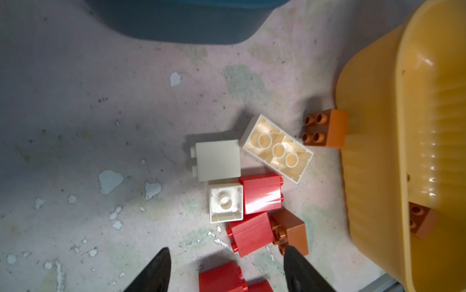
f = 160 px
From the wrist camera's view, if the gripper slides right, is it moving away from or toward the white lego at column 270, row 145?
toward
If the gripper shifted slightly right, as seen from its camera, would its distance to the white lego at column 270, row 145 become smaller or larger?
smaller
